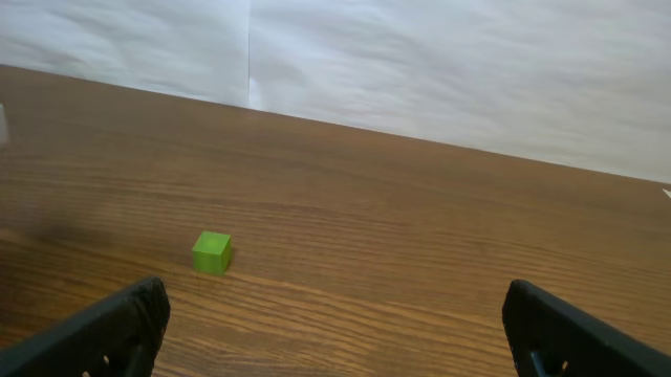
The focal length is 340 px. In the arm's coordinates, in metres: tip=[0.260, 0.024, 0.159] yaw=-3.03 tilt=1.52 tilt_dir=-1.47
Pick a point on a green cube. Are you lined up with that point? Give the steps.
Green cube: pixel (212, 251)
Going straight down, the gripper lands: below the image
Offset right in the image ≈ -0.094 m
Offset up in the image ≈ 0.161 m
Image right, in the arm's axes = (cos(yaw), sin(yaw)) = (cos(-3.03), sin(-3.03)) = (-0.994, -0.111)
Image up, in the arm's axes = (-sin(yaw), cos(yaw)) = (0.111, -0.994)
Move = offset right × image right + offset up × image up = -0.094 × (-0.994, -0.111) + 0.161 × (0.111, -0.994) = (0.111, -0.150) m
Goal = tip + move = (0.260, 0.024) + (0.111, -0.150) = (0.371, -0.126) m
Length of the move = √(0.111² + (-0.150)²) = 0.187 m
Lined up (within 0.02 m)? 0.187 ≥ 0.02, so no
